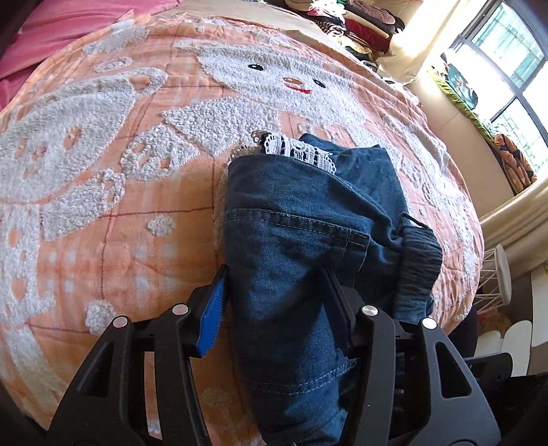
How far is the ribbed dark waistband near x=418, y=260 from me, looking through this camera? Roughly is fine.
About 11 cm
The orange quilt near x=113, y=213 is how far from the ribbed dark waistband near x=418, y=260? Roughly is fine.
About 20 cm
Checking: how far is the surface at x=110, y=235 from my camera right now? Roughly is fine.
About 11 cm
What depth would a depth sensor at the camera report for the surface at x=227, y=324? Roughly is fine.
About 11 cm
If you measured straight from the surface at x=176, y=154 to the surface at x=242, y=211 with a ruler, what would you get? Roughly is fine.
About 9 cm
